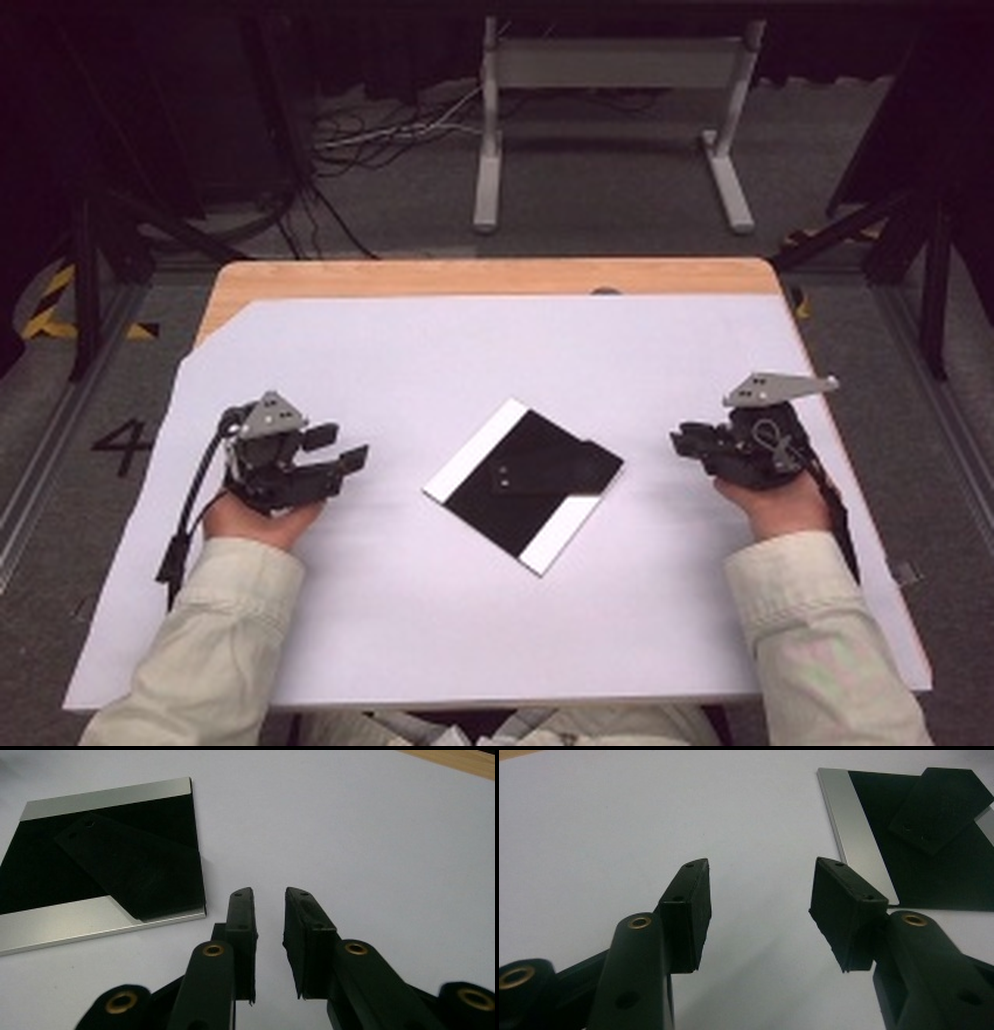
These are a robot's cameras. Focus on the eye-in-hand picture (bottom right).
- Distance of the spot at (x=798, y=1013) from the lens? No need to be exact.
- 13 centimeters.
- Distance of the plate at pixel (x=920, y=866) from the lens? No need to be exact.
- 19 centimeters.
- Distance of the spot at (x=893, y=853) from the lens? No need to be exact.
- 20 centimeters.
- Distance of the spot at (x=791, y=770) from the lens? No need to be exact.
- 26 centimeters.
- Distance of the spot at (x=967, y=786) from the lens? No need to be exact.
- 24 centimeters.
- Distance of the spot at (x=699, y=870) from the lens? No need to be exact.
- 10 centimeters.
